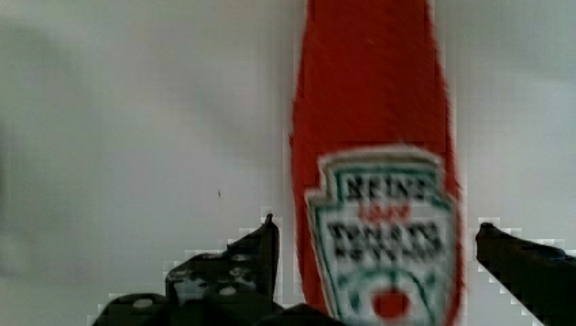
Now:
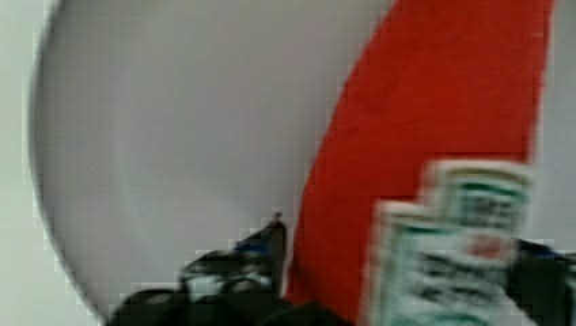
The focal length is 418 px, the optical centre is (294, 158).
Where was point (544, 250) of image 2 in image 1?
on the gripper
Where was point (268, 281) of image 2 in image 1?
on the gripper
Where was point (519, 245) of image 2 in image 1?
on the gripper
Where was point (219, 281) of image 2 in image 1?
on the gripper
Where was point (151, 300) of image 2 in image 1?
on the gripper
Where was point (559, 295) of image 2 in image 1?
on the gripper
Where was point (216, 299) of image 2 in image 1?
on the gripper
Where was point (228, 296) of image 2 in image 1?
on the gripper
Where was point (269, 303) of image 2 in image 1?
on the gripper
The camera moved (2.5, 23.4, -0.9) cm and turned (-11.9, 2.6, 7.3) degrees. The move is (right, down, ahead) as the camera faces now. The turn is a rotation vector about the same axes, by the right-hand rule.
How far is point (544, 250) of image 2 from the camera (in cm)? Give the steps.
Match in image 1: it moves with the camera, so can't triangulate
Estimated depth ≈ 13.5 cm
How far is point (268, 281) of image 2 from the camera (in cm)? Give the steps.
Match in image 1: it moves with the camera, so can't triangulate
Estimated depth ≈ 11.0 cm
